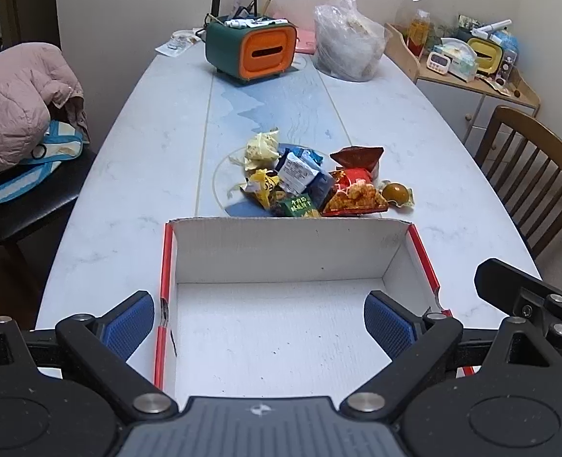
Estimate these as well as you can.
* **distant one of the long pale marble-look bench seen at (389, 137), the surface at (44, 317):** the long pale marble-look bench seen at (389, 137)
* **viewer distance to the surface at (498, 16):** 1157 mm
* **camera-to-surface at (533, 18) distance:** 1046 mm
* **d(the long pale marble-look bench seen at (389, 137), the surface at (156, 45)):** 963 mm
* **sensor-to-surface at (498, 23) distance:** 1145 mm
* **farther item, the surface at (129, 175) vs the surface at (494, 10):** the surface at (494, 10)
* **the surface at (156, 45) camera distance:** 1201 mm
